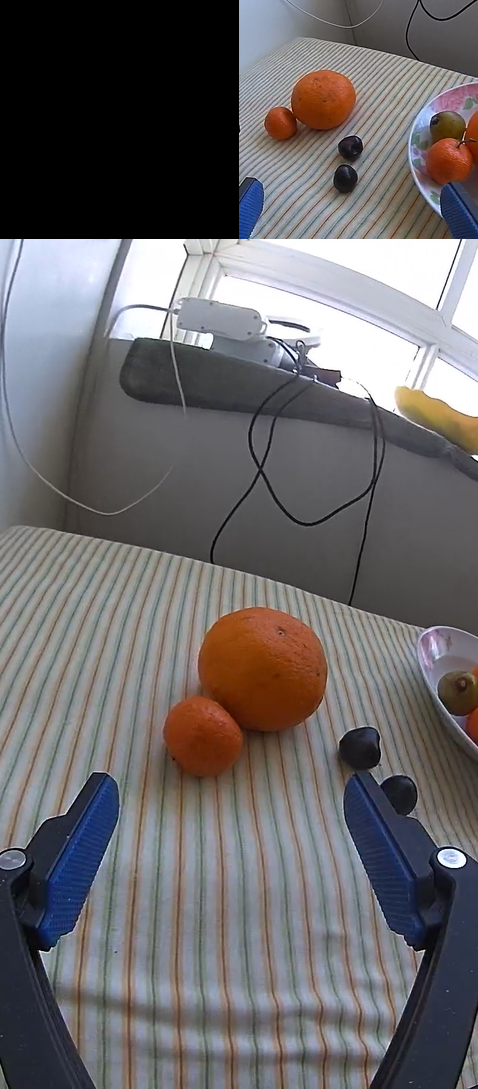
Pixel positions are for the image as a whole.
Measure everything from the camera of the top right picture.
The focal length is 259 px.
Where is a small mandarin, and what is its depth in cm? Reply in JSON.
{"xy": [280, 122], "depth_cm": 28.1}
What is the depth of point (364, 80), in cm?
34.4
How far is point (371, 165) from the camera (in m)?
0.24
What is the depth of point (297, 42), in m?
0.48
